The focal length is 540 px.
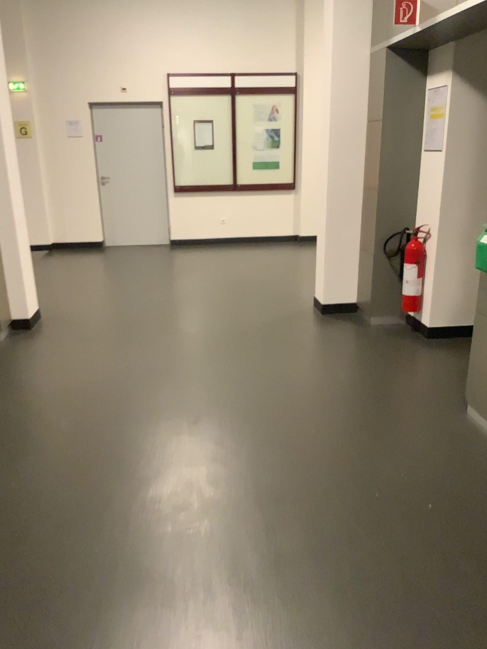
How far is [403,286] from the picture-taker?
13.8 ft

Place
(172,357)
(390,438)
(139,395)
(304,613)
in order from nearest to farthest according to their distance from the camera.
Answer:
(304,613) → (390,438) → (139,395) → (172,357)

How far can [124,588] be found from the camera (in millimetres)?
1851

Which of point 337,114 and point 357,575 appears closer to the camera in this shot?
point 357,575

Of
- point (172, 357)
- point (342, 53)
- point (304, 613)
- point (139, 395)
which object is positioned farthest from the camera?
point (342, 53)

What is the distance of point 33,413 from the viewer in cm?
310

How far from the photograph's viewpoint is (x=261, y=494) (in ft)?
7.69

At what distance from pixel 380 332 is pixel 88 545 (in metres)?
2.89

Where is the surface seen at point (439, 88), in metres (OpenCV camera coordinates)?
(1.39, -1.62, 3.85)

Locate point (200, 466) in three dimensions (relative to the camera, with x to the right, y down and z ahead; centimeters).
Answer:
(-20, 70, 256)

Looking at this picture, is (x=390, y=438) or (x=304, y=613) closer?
(x=304, y=613)

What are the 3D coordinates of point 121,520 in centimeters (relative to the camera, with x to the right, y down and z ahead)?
(-49, 82, 219)

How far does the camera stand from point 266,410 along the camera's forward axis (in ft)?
10.1

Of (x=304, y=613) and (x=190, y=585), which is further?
(x=190, y=585)

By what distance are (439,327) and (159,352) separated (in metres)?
2.10

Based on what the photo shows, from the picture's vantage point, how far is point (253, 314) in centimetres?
477

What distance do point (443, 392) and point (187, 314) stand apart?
234 cm

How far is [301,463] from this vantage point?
8.40 ft

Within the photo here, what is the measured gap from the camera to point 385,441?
2.74m

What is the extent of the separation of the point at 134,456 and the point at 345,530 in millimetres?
1079

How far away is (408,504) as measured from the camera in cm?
225

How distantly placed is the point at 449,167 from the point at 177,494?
2.85 metres

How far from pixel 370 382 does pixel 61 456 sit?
1.87m
